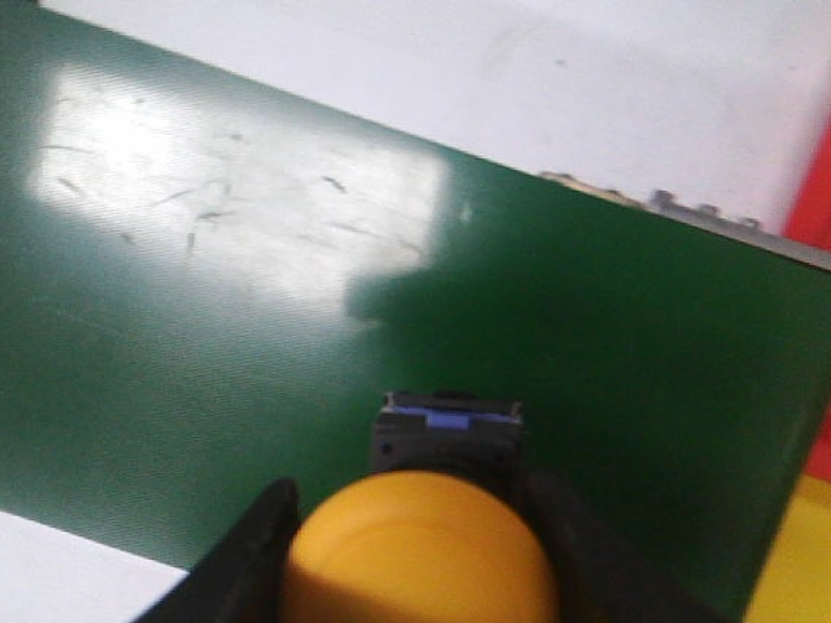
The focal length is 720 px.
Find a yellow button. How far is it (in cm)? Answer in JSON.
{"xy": [419, 600], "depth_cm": 8.6}
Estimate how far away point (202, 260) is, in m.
0.219
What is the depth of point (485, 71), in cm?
28.4
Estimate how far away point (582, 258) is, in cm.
21.8
